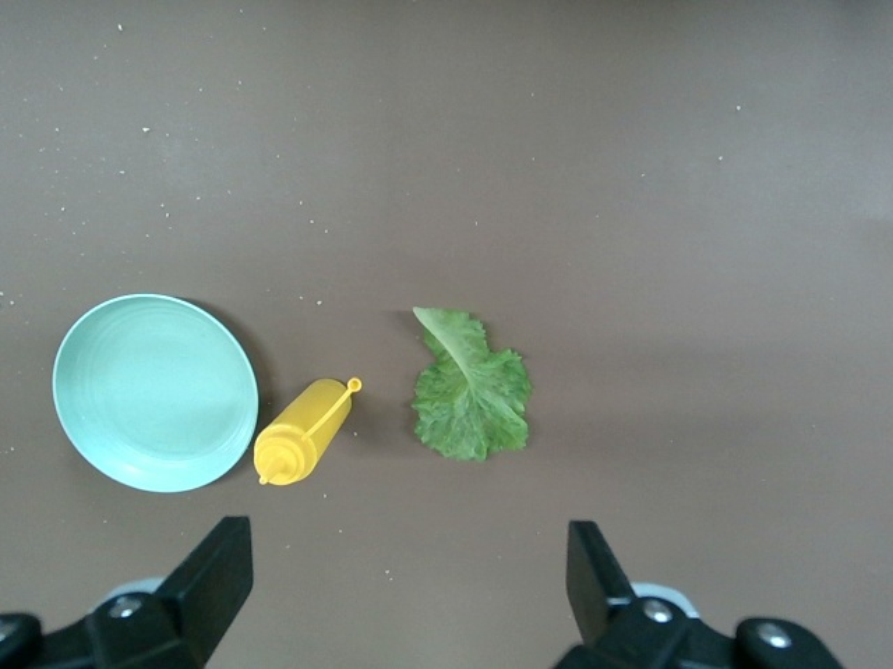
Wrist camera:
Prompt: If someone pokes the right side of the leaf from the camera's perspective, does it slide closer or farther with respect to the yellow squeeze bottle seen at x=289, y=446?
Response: Closer.

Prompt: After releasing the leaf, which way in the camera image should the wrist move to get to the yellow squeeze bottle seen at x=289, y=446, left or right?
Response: Left.

